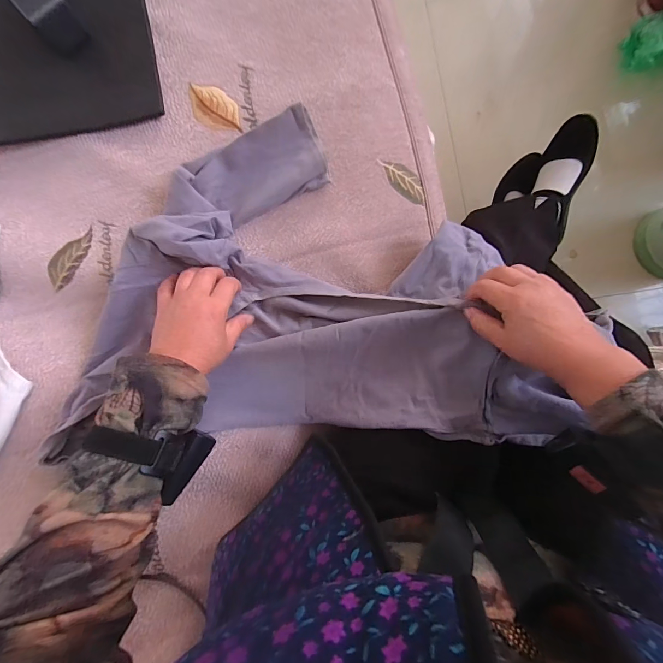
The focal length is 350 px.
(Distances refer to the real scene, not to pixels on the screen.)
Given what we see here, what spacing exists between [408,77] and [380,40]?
0.193 feet

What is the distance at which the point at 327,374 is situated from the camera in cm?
40.5

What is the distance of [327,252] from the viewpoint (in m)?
0.430

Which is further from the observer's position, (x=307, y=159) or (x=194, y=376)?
(x=307, y=159)

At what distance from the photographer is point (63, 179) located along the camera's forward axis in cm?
43.5

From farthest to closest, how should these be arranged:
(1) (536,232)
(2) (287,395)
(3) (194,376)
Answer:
(1) (536,232) → (2) (287,395) → (3) (194,376)

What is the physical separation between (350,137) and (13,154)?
0.419 m

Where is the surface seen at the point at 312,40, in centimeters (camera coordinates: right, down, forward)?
(-2.4, -36.8, 44.6)

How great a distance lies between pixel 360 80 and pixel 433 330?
1.083ft

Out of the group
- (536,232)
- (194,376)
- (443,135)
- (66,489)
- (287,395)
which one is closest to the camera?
(66,489)

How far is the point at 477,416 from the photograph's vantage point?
0.353m

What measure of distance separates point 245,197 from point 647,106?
4.042ft

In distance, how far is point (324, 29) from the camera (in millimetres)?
447

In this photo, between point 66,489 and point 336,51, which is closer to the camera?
point 66,489

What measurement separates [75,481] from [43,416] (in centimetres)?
20.6

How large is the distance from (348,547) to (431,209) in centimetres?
39.2

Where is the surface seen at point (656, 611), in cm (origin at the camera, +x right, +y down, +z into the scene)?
(24.6, 21.2, 26.7)

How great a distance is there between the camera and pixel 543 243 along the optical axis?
1.917 ft

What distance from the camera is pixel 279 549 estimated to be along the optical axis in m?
0.272

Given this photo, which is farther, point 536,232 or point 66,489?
point 536,232

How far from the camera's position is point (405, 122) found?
44.8 centimetres

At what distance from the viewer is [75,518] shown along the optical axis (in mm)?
233

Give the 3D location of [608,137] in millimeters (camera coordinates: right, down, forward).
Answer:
(884, -618, 1124)
